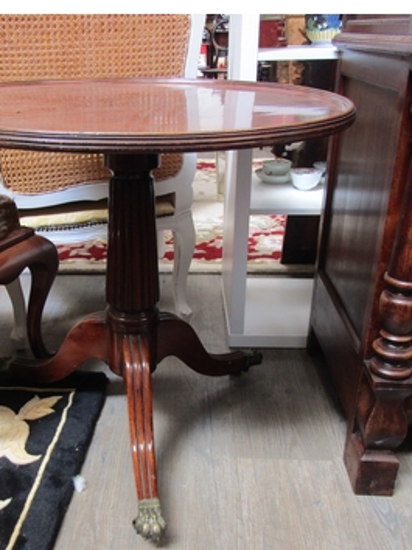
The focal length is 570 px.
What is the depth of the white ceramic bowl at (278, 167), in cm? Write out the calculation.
Endpoints: (262, 167), (290, 167)
Physical size ≈ 8.2 cm
Size in pixels = 290 - 262 = 28 px
Distance from the camera = focal length · physical size / size in pixels = 570 · 8.2 / 28 = 166.9 cm
